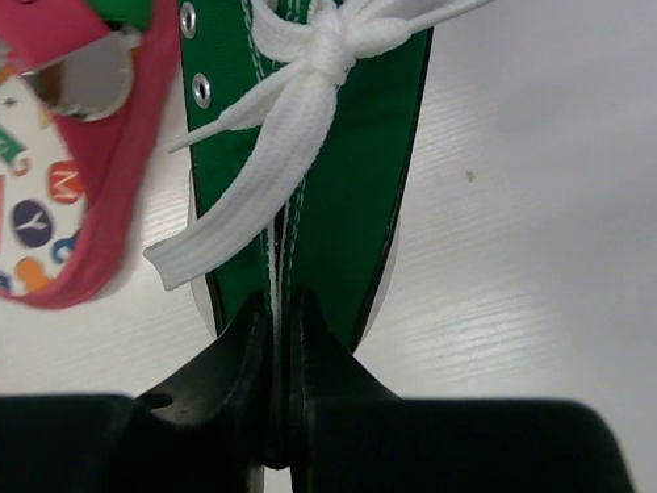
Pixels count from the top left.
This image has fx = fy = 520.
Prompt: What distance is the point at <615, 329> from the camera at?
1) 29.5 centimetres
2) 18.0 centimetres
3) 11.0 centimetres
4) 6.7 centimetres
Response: 1)

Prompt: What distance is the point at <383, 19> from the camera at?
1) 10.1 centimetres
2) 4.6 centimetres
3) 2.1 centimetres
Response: 1)

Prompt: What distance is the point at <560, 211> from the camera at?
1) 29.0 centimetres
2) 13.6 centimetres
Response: 1)

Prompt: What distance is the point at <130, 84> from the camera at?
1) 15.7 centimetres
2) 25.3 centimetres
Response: 2)

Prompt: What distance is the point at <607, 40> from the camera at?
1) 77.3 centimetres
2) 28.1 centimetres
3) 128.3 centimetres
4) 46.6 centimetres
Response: 2)

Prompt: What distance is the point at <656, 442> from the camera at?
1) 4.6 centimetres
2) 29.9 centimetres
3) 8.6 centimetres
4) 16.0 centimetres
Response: 2)

